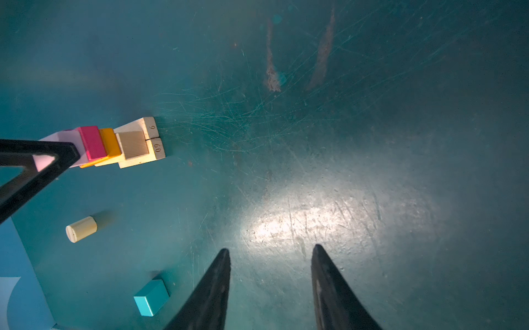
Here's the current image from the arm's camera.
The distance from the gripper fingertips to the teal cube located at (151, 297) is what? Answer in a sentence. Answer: The gap is 0.287 metres.
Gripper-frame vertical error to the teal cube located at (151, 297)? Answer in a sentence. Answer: Go 0.214 metres down.
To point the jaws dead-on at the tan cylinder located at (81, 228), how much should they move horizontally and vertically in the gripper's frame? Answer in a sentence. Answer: Go 0.312 metres left and 0.165 metres down.
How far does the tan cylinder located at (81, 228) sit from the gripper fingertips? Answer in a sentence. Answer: Distance is 0.391 metres.
